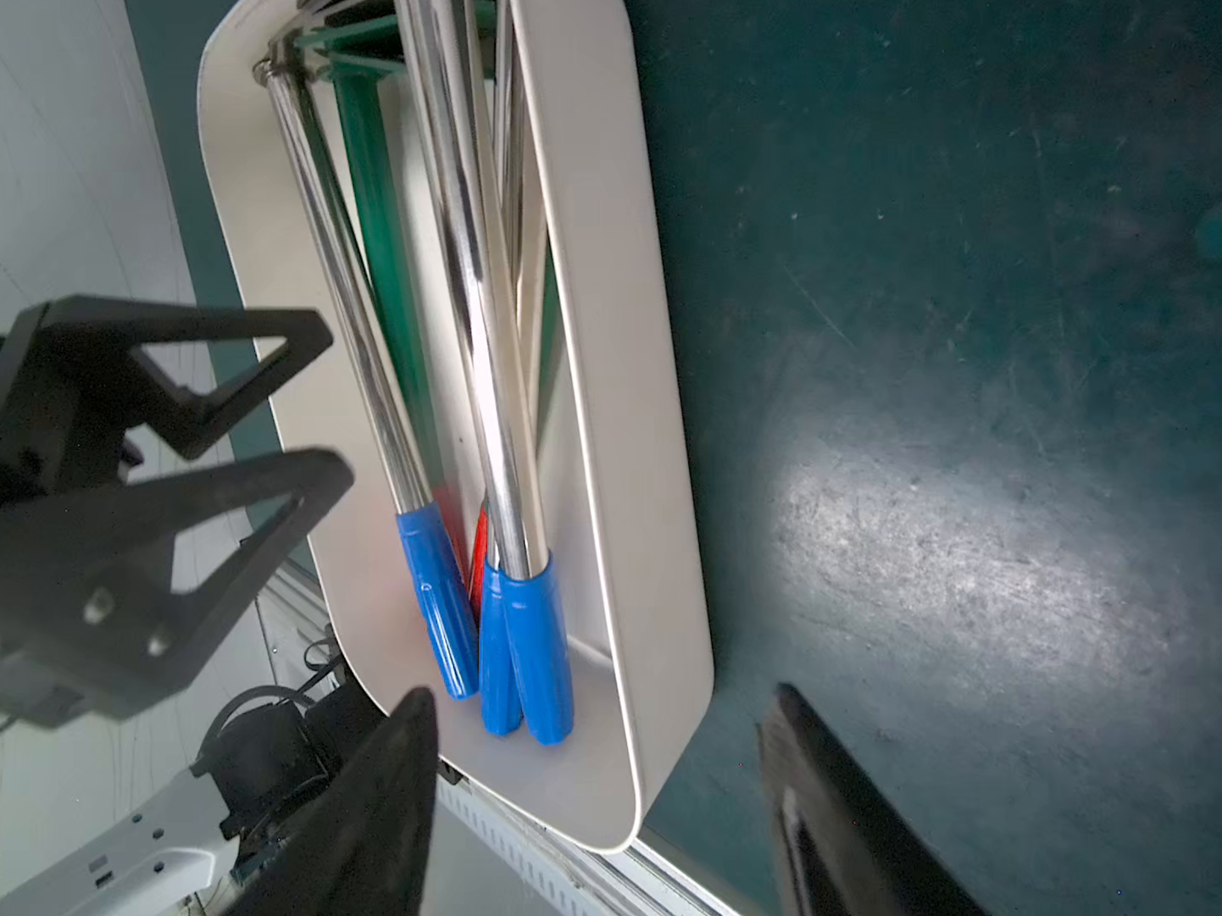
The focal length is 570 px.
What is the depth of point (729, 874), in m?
0.312
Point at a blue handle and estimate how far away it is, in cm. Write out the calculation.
Position in the image: (429, 552)
Endpoints: (415, 510), (470, 695)
Size in the image = sqrt((470 - 415)**2 + (695 - 510)**2) = 193 px
Real size ~ 11.0 cm
Distance from the camera = focal length * real size / size in the image = 570 * 11.0 / 193 = 32.5 cm
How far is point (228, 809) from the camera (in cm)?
38.9
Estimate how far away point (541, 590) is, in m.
0.272
